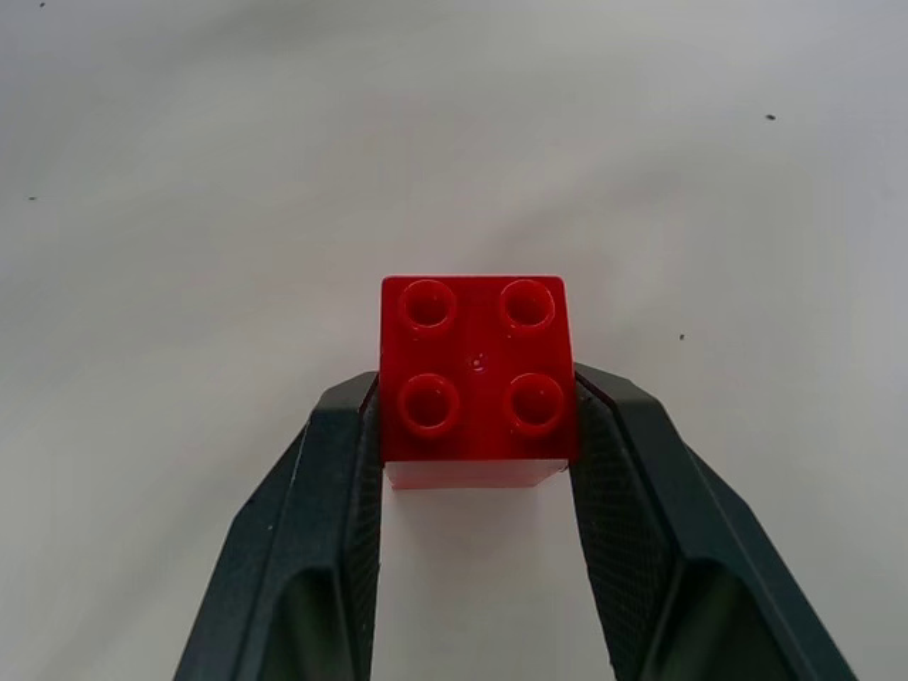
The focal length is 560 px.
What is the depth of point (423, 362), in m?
0.09
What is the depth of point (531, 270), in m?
0.14
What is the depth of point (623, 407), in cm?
7.5
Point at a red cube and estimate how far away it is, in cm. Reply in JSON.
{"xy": [477, 380], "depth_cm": 8.7}
